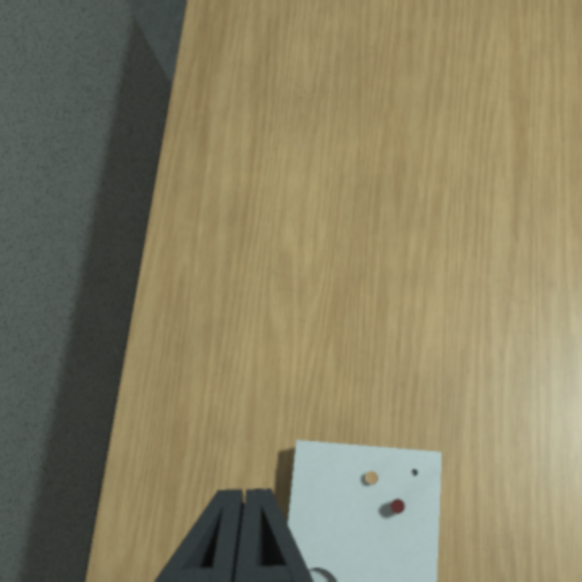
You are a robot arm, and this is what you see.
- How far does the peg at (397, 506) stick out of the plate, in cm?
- 1.5 cm.
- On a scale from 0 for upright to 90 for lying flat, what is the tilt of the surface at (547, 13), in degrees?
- 90°.
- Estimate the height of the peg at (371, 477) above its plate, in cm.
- 0.7 cm.
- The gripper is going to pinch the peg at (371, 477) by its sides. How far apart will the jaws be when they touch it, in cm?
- 0.8 cm.
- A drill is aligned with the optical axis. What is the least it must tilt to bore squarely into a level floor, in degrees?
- 20°.
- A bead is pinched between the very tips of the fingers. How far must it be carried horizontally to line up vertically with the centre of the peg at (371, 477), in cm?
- 2.5 cm.
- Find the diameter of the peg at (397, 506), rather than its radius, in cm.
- 0.8 cm.
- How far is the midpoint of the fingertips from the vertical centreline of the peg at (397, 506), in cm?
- 2.6 cm.
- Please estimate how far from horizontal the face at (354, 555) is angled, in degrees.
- 0°.
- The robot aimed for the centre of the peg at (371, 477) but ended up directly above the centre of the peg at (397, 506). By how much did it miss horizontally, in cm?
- 2.3 cm.
